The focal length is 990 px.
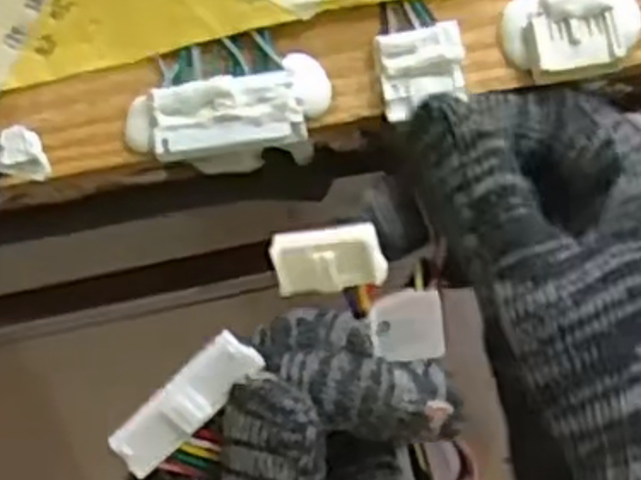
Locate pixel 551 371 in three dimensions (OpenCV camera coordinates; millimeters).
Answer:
(54, 31, 229)

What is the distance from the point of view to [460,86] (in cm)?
25.2

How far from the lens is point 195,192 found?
293mm

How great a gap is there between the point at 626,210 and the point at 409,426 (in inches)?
3.18

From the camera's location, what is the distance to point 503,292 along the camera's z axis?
23.4 centimetres

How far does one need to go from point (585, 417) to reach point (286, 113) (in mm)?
105

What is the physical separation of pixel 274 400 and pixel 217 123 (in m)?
0.076

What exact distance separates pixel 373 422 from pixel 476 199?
0.061 m

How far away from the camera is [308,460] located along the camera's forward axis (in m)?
0.219

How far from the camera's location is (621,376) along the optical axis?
0.754ft

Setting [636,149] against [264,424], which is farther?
[636,149]

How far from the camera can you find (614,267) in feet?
0.774

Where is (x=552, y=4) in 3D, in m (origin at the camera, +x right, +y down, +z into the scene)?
(0.061, -0.061, 0.255)

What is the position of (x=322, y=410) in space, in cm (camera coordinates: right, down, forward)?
(0.1, 3.8, 22.0)

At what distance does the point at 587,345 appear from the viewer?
22.8 centimetres

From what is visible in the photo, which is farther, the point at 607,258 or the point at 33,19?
the point at 33,19

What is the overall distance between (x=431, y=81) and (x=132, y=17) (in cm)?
8.0

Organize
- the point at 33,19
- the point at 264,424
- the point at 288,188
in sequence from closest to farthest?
1. the point at 264,424
2. the point at 33,19
3. the point at 288,188

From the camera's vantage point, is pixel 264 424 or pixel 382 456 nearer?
pixel 264 424

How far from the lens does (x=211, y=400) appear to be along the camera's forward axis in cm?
22.2

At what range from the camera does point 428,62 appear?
0.821 ft

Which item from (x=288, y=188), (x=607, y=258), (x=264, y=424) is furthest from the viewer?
(x=288, y=188)

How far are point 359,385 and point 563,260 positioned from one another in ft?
0.194
